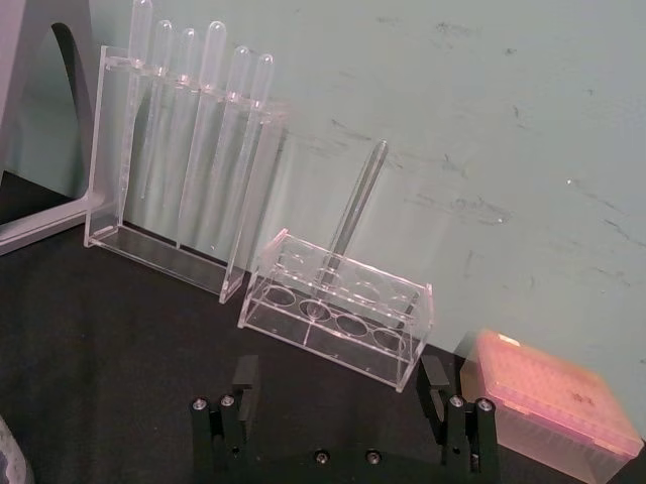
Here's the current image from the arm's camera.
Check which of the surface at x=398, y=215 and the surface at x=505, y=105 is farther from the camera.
The surface at x=398, y=215.
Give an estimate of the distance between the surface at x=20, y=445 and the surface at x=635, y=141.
47.0 centimeters.
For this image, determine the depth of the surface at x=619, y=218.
34.0 centimeters.
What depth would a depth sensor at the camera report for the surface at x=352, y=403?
31.7 centimeters.
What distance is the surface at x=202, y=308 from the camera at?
36.0 centimeters.
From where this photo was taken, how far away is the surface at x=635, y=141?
31.8 centimeters.
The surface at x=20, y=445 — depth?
21.3 centimeters.
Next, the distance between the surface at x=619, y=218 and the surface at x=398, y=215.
18.9 centimeters.
